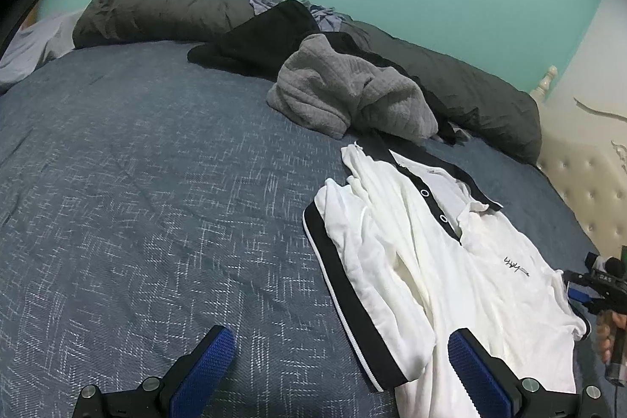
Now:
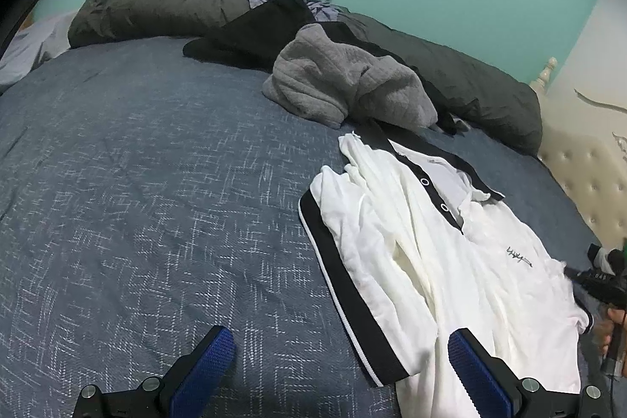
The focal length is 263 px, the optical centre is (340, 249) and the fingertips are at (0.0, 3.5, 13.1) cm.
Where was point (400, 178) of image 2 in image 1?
[401, 189]
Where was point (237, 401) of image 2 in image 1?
[244, 405]
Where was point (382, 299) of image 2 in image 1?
[383, 308]
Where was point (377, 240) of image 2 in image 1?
[379, 251]
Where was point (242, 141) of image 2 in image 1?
[247, 151]
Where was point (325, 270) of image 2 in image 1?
[328, 280]
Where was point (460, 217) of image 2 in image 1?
[459, 228]
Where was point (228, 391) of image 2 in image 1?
[236, 395]
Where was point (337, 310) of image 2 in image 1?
[340, 319]
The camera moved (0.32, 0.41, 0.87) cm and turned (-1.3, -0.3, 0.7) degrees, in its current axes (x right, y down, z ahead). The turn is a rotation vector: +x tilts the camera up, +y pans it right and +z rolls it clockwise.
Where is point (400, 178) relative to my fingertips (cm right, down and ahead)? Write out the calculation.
In image 1: (401, 189)
Lens distortion: small
Without the rotation = (401, 189) rotated by (1.3, 0.3, -0.7) degrees = (402, 182)
Parallax in y = 182 − 178 = 4 px, too small to triangulate
Depth by eye ≈ 30.5 cm
Right of the camera ≈ 7.3 cm
Down from the camera ≈ -8.7 cm
From the fingertips = (right, down, depth) − fingertips = (7.3, -8.7, 30.5) − (0.0, 3.5, 13.1) = (7.3, -12.2, 17.4) cm
Would the fingertips close on that exact spot? no
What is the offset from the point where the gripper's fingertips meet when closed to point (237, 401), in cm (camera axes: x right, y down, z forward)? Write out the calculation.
In image 1: (244, 405)
Lens distortion: too large to triangulate
Depth by eye ≈ 11.9 cm
Right of the camera ≈ -5.7 cm
Down from the camera ≈ 8.4 cm
From the fingertips = (right, down, depth) − fingertips = (-5.7, 8.4, 11.9) − (0.0, 3.5, 13.1) = (-5.7, 4.9, -1.2) cm
Would the fingertips close on that exact spot? no
